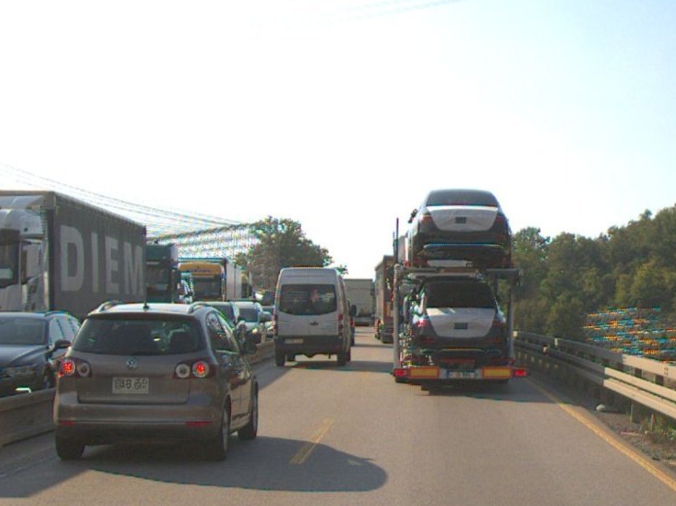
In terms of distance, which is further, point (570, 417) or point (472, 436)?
point (570, 417)

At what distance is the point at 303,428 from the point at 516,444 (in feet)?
11.6

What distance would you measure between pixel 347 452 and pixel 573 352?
16.8 meters

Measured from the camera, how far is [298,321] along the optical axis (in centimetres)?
3941

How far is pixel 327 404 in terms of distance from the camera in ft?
78.7

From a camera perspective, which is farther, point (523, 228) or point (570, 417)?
point (523, 228)

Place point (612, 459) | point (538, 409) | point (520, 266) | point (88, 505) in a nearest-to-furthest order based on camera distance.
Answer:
1. point (88, 505)
2. point (612, 459)
3. point (538, 409)
4. point (520, 266)

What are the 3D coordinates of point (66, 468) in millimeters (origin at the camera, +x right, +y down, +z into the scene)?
(-2651, 2036, 14527)

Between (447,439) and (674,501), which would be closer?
(674,501)

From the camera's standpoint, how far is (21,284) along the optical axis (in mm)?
31324

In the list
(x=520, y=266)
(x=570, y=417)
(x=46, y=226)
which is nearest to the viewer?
(x=570, y=417)

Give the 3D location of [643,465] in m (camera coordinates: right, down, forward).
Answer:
(3.18, 2.12, 14.82)

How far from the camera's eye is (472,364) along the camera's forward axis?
28.3 metres

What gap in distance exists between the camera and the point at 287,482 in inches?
519

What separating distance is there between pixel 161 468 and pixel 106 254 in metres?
26.2

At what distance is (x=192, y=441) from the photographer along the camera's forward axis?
14.0m

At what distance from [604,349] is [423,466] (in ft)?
39.2

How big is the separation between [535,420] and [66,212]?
1741cm

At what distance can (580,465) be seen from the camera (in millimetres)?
14763

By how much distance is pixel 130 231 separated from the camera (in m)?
44.1

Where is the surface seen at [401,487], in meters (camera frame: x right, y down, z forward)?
(0.57, 2.04, 13.14)

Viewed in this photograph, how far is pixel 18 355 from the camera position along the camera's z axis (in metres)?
21.3

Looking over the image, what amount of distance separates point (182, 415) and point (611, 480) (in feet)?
13.5
